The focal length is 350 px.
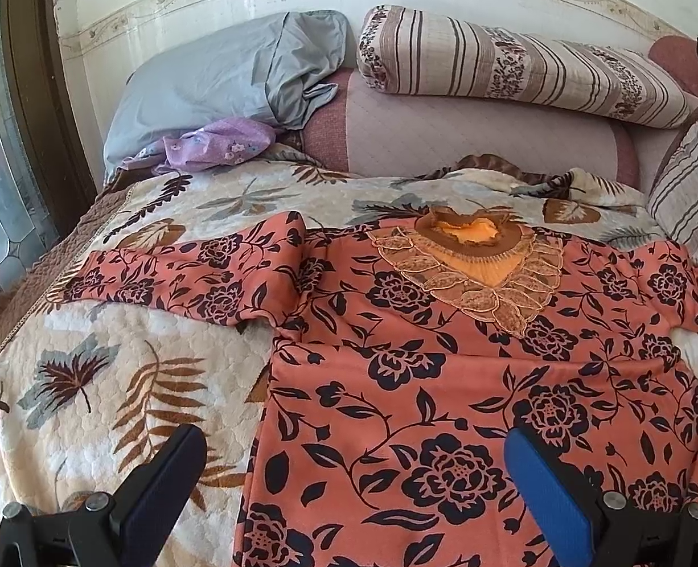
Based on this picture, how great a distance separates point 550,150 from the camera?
0.62 m

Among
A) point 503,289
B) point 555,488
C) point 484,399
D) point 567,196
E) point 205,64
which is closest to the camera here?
point 555,488

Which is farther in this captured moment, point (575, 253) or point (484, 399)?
point (575, 253)

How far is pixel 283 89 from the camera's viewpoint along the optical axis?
2.146 feet

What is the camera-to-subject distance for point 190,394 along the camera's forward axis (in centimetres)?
29.0

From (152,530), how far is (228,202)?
599 millimetres

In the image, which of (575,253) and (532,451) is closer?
(532,451)

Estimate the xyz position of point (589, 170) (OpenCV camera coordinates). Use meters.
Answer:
(0.535, -0.273, 0.622)

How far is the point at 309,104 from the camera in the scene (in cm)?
68.3

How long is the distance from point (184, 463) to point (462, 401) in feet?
0.78

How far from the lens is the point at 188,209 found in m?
0.59

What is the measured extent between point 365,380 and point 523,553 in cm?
19.3

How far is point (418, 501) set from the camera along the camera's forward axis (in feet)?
0.68

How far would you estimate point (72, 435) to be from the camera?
0.24m

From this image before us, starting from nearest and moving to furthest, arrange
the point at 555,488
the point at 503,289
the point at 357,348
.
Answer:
the point at 555,488
the point at 357,348
the point at 503,289

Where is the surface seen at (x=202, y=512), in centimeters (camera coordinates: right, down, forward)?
(-11.3, 16.9, 20.5)

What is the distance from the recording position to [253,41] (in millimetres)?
696

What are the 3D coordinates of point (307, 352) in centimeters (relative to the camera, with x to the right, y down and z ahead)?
(-3.7, 6.1, 30.3)

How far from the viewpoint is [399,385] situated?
0.933ft

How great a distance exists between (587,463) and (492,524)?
0.10 meters

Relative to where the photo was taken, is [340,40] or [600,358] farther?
[340,40]

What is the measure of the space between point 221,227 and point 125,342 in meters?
0.24

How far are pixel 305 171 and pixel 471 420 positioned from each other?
570mm
